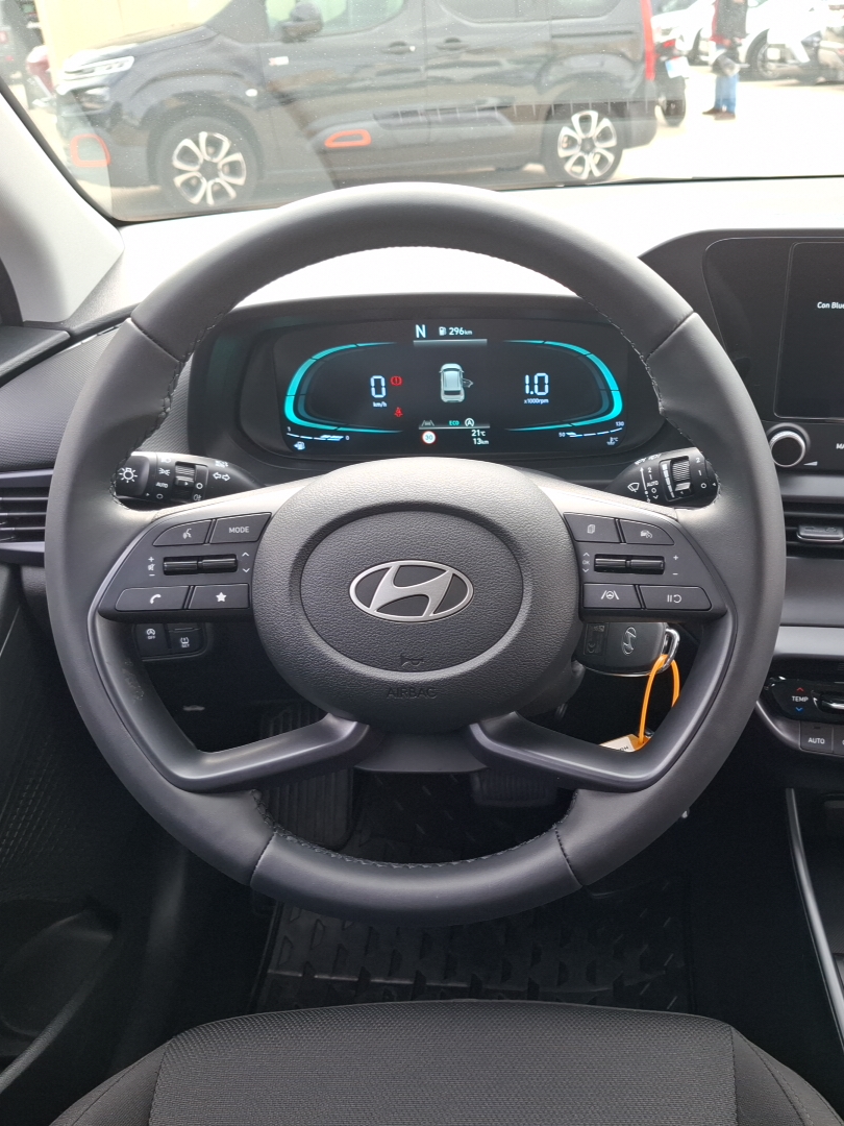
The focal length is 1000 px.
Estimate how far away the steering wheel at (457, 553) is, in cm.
52.0
